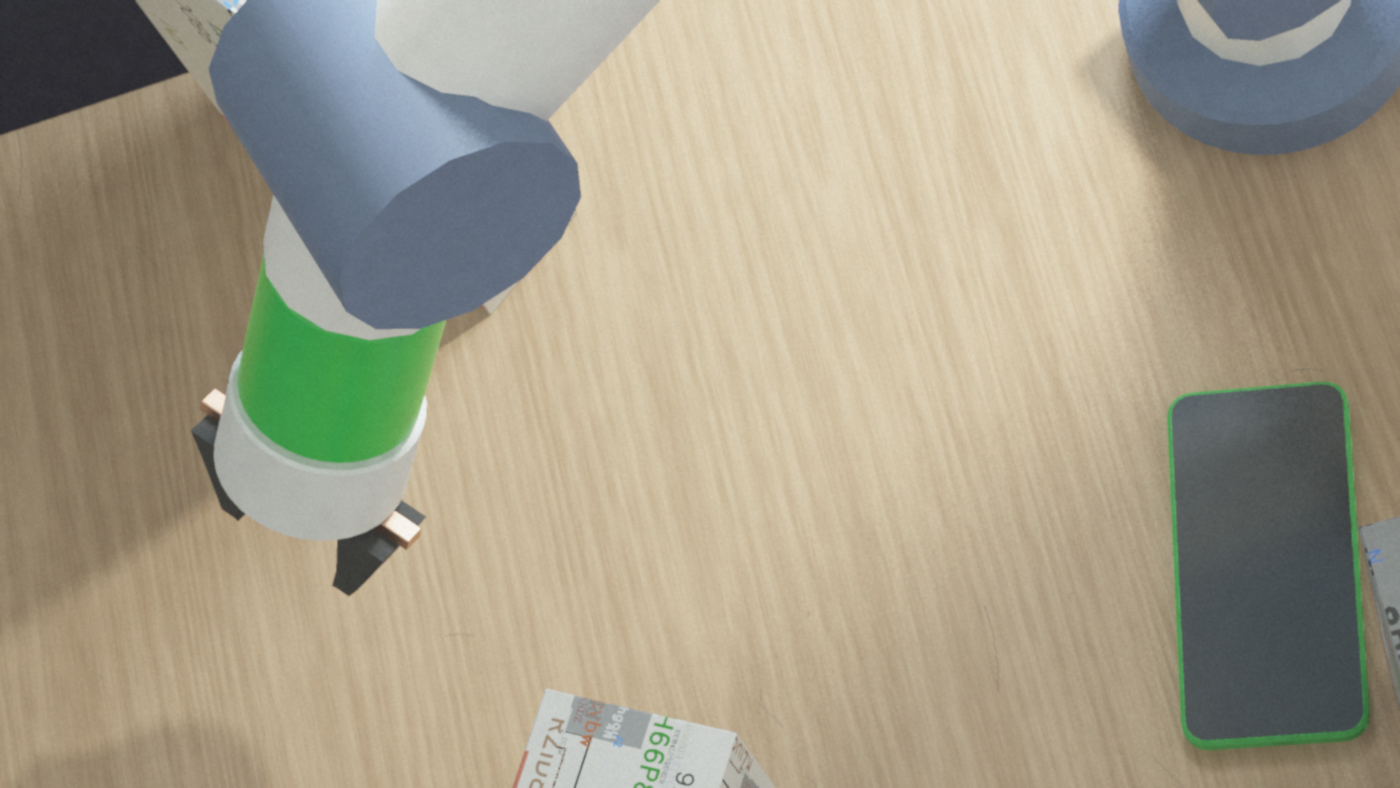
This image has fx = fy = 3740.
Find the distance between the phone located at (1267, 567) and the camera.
Approximately 4.9 feet

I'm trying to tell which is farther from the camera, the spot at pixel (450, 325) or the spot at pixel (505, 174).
The spot at pixel (450, 325)

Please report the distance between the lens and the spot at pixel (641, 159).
Approximately 5.4 feet

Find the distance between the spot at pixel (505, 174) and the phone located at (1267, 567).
Approximately 1.3 feet

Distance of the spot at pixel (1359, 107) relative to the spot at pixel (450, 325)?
Approximately 1.3 feet

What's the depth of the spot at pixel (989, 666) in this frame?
Approximately 4.9 feet

